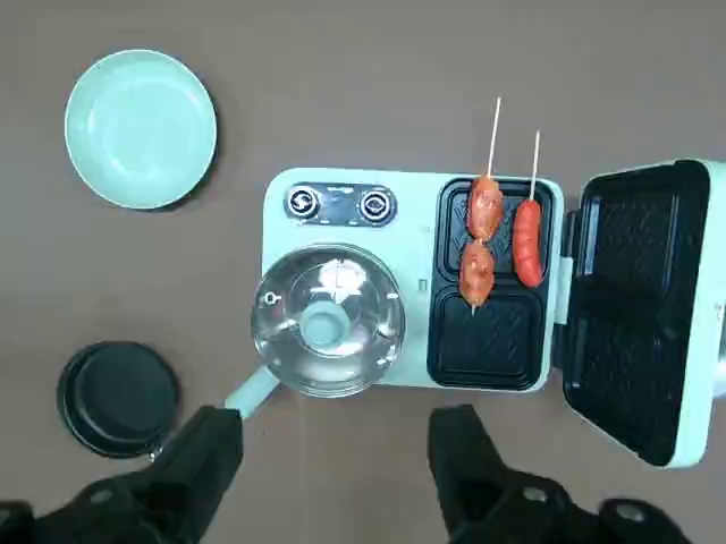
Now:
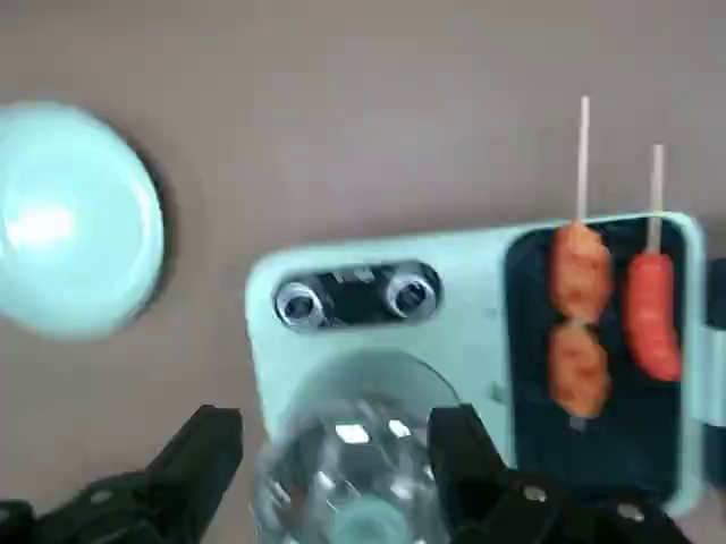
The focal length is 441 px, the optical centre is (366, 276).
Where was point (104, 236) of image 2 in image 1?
[170, 148]
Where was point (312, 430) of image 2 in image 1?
[300, 255]
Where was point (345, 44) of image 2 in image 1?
[359, 49]
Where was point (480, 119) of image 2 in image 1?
[440, 111]
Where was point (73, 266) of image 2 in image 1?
[143, 166]
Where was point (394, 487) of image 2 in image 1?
[344, 295]
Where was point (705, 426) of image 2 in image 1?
[554, 324]
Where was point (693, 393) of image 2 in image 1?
[550, 302]
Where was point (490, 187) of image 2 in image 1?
[441, 157]
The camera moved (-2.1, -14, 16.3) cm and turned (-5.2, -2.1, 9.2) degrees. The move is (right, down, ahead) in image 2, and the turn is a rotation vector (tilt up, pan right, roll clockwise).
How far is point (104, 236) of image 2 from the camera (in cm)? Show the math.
Match in image 1: (170, 148)
Lens distortion: small
Corrected for the turn = (170, 148) rotated by (5.2, 2.1, -9.2) degrees = (163, 139)
Disparity in y = 139 - 236 = -97 px
Pixels from centre = 139 - 276 = -137 px
Depth = (focal length * move down - pixels from centre * move ahead) / disparity = (441 * (-14) - (-137) * 16.3) / (-97) = (-6174 - (-2233.1)) / (-97) = -3940.9 / (-97) = 40.6 cm
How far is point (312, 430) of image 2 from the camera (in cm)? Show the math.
Match in image 1: (300, 255)
Lens distortion: small
Corrected for the turn = (300, 255) rotated by (5.2, 2.1, -9.2) degrees = (310, 225)
Disparity in y = 225 - 430 = -205 px
Pixels from centre = 225 - 276 = -51 px
Depth = (focal length * move down - pixels from centre * move ahead) / disparity = (441 * (-14) - (-51) * 16.3) / (-205) = (-6174 - (-831.3)) / (-205) = -5342.7 / (-205) = 26.1 cm
